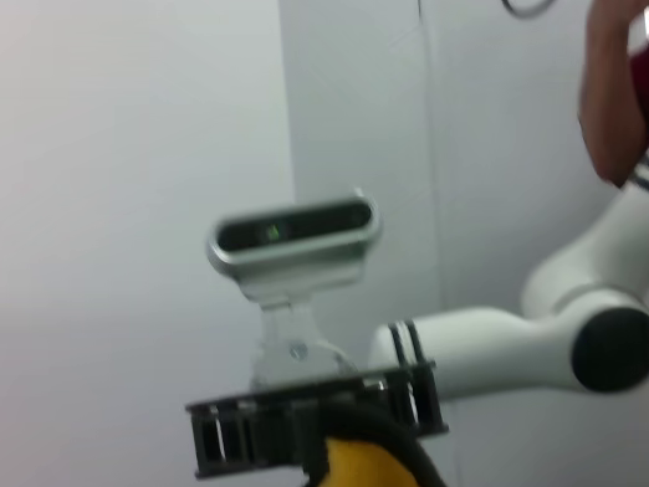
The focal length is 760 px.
Prompt: Check the photo: how much farther is the point at 454,188 than the point at 97,39? A rough figure will do.
Response: Behind the point at 97,39, at a greater camera distance, sits the point at 454,188, by 215 millimetres.

Prompt: If I'm looking through this camera, how far away is the point at 119,21? A rough figure will do.
Response: The range from the camera to the point at 119,21 is 832 millimetres.

Prompt: Compute the depth of the point at 126,76 in camera coordinates. A rough figure will do.
Response: From the lens, the point at 126,76 is about 833 millimetres away.

Prompt: Work out how far the point at 621,445 is from the camera's viewpoint. A rough figure will do.
Response: Seen from the camera, the point at 621,445 lies at a depth of 923 millimetres.

